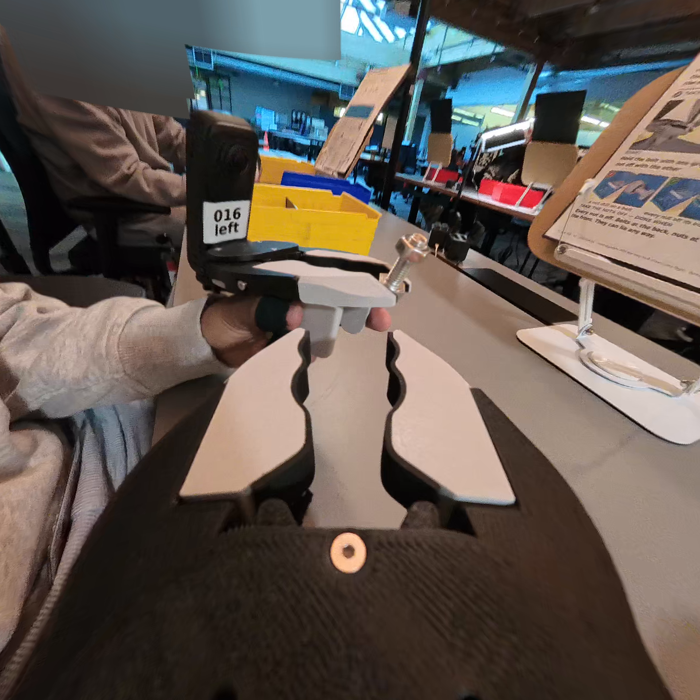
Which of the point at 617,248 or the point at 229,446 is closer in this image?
the point at 229,446

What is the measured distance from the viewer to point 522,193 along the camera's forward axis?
6.637 ft

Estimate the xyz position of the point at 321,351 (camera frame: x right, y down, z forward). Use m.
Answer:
(-0.019, 0.001, 0.196)

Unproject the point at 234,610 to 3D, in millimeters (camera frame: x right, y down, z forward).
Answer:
(-17, 39, 44)

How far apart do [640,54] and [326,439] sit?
8304 millimetres

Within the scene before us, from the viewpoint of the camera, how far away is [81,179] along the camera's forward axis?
82.3 cm

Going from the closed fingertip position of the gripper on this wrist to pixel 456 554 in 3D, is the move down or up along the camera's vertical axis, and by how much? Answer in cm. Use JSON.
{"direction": "down", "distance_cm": 4.2}

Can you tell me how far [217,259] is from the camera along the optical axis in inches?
7.78

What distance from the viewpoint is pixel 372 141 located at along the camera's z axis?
4.671 m

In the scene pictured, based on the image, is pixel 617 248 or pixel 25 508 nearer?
pixel 25 508

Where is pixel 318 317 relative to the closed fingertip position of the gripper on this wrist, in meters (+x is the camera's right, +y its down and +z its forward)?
(-0.019, -0.013, 0.037)

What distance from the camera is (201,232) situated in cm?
21.5

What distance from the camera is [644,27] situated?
4.698 meters

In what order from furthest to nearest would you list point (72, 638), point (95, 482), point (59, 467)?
point (95, 482) > point (59, 467) > point (72, 638)

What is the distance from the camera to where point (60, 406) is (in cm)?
24.5

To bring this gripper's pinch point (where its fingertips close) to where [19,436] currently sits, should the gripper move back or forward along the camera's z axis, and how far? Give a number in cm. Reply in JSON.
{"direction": "forward", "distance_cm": 5.9}

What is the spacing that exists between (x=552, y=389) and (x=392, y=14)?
6640 millimetres

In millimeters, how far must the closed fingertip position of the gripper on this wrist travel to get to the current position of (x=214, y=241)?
150

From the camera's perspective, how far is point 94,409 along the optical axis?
0.957ft

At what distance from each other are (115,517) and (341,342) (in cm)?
32.7

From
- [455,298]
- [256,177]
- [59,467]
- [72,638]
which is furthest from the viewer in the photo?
[256,177]

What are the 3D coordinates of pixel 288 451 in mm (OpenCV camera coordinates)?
(-15, 25, 72)

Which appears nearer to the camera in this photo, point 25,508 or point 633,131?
point 25,508

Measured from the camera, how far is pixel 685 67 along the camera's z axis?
12.94 inches

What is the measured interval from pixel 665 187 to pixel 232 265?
0.441m

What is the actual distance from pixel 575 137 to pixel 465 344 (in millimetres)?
1877

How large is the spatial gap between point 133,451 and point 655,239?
1.860ft
